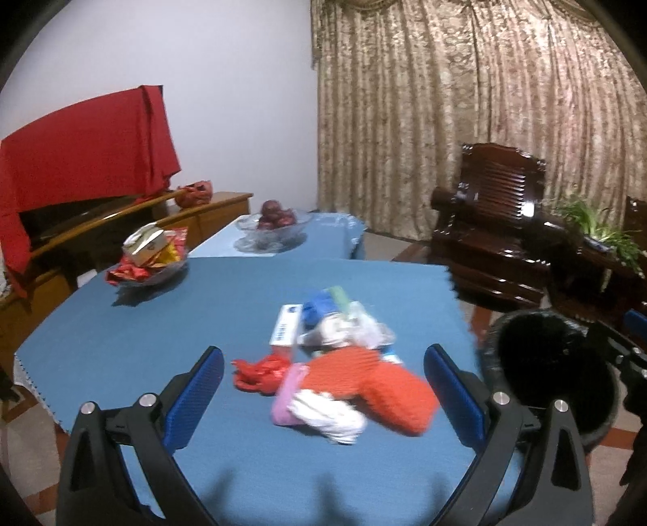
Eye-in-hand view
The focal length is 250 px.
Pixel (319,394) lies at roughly 27.8 cm from the camera.
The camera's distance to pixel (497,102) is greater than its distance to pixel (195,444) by 97.6 cm.
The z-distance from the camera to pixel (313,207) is 276.3 cm.
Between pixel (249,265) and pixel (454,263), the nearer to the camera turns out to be pixel (249,265).
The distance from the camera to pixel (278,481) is 20.7 cm.
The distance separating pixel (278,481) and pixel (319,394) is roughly 12.4 cm.
